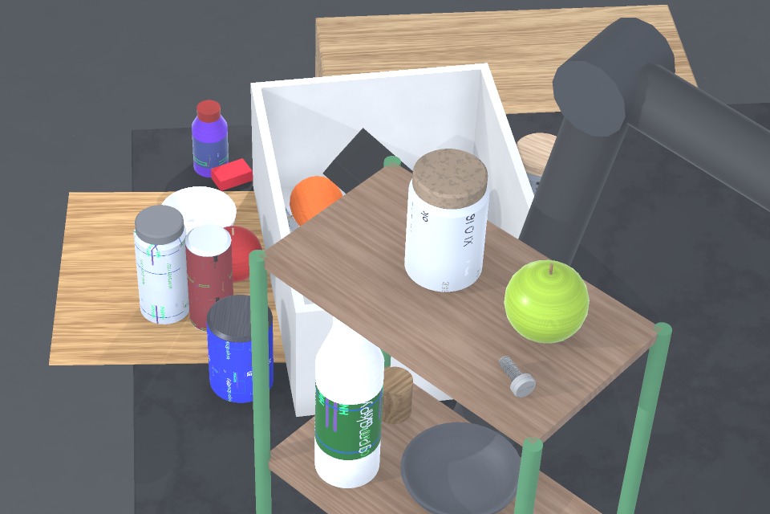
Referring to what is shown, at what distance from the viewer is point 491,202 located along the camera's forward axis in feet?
7.402

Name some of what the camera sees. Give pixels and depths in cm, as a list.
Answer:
- bottle [348,408]: 155.2 cm
- bowl [460,470]: 164.3 cm

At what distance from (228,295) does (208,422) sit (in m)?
0.158

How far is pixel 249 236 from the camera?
216.5 centimetres

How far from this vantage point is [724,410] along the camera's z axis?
6.791 ft

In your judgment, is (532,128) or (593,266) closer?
(593,266)

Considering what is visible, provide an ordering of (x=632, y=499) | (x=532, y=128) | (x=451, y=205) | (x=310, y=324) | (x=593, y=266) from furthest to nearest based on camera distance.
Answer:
(x=532, y=128) > (x=593, y=266) > (x=310, y=324) > (x=632, y=499) > (x=451, y=205)

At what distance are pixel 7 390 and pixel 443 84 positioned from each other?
138.1cm

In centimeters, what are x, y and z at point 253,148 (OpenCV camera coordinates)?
(-16.6, -13.6, 225.5)

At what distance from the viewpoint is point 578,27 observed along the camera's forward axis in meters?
3.814

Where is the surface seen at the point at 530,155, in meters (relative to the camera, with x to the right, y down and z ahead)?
(0.177, -0.123, 2.171)

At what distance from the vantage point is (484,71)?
7.338 feet

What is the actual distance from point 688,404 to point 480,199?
2.512 ft

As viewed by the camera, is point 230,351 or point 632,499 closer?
point 632,499

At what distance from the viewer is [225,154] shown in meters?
2.321

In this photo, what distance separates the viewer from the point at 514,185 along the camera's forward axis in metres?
2.117

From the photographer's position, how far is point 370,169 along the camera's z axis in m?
2.144

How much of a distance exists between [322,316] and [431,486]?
0.356 meters
